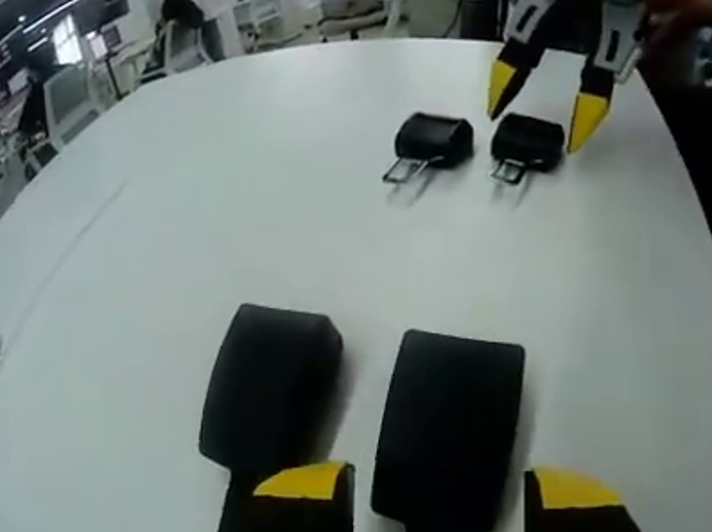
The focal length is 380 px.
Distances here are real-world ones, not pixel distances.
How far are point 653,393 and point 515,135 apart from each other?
19.5 centimetres

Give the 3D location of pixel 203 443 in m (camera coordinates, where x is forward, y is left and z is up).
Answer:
(0.139, 0.067, -0.072)

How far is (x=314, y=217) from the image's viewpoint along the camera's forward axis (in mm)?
249

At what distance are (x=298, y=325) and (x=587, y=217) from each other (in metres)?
0.187

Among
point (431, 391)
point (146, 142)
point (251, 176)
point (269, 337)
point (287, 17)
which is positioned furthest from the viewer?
point (287, 17)

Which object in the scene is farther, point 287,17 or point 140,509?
point 287,17

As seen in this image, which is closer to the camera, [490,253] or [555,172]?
[490,253]

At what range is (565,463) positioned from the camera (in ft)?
0.398

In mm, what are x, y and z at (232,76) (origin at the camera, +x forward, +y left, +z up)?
(541, 212, 303)

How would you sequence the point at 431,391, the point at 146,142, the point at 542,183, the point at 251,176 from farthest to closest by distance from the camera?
1. the point at 146,142
2. the point at 251,176
3. the point at 542,183
4. the point at 431,391

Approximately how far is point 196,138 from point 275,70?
197 millimetres

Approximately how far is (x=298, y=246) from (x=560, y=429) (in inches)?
6.91

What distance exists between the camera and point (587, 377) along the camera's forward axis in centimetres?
14.4

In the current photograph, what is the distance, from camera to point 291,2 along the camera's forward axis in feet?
9.296

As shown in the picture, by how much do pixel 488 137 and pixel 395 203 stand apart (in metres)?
0.113

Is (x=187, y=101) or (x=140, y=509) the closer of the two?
(x=140, y=509)

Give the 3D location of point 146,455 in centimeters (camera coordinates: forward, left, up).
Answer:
(15.6, 11.2, -9.2)

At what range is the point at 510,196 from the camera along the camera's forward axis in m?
0.233

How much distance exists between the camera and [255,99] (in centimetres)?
42.9

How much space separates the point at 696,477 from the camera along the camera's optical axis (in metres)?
0.095

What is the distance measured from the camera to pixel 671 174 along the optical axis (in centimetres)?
22.7

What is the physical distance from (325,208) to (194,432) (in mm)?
160

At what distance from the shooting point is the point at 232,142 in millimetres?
355
